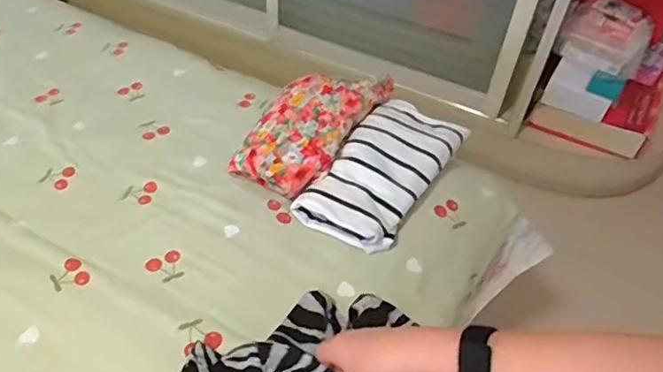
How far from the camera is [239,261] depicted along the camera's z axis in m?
0.701

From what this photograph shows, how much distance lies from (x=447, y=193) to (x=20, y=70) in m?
0.783

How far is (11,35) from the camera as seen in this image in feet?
3.391

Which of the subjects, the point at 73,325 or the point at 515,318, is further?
the point at 515,318

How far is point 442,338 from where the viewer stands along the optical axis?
1.562 feet

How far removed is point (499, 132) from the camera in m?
1.627

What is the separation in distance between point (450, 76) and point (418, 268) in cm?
104.1

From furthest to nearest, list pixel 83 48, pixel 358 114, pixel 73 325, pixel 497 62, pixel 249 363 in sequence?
pixel 497 62 > pixel 83 48 > pixel 358 114 > pixel 73 325 > pixel 249 363

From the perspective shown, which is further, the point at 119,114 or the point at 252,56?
the point at 252,56

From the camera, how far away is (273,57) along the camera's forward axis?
182.9 cm

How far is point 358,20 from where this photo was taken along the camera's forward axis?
168.0cm

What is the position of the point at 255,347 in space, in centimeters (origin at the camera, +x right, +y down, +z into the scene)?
(-8.0, 16.8, 56.9)

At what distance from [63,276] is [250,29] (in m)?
1.367

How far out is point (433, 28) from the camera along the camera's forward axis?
62.89 inches

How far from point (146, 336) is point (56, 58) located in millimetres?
638

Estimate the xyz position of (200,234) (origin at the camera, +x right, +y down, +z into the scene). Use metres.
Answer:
(-0.175, 0.065, 0.725)

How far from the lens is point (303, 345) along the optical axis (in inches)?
24.06

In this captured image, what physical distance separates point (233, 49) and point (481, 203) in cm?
128.5

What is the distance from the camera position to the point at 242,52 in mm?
1862

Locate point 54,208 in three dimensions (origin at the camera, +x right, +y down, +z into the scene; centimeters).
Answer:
(-38.5, 3.1, 74.0)

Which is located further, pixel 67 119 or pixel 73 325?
pixel 67 119

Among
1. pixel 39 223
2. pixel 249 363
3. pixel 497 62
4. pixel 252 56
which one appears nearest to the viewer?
pixel 249 363

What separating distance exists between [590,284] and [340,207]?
85.8 cm
